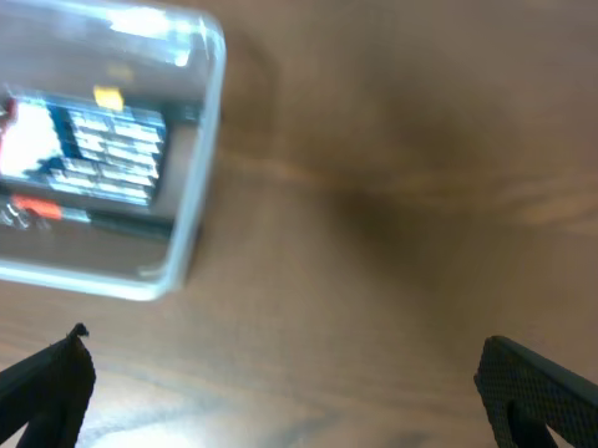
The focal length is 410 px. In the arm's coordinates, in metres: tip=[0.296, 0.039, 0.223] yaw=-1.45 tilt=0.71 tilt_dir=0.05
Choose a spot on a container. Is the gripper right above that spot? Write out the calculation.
Container: at (13, 49)
Spot straight below the gripper: (265, 348)
Error right in the image ≈ -0.199 m
Error up in the image ≈ 0.220 m
Image right, in the arm's axes = (cos(yaw), sin(yaw)) = (cos(-1.45), sin(-1.45)) = (0.121, -0.993)
Image up, in the arm's axes = (-sin(yaw), cos(yaw)) = (0.993, 0.121)
Move = error right × image right + error up × image up = -0.199 × (0.121, -0.993) + 0.220 × (0.993, 0.121) = (0.194, 0.224) m
Goal = tip + move = (0.296, 0.039) + (0.194, 0.224) = (0.490, 0.263) m
Length of the move = √(0.194² + 0.224²) = 0.296 m
Lined up (within 0.02 m)? 0.296 ≥ 0.02, so no
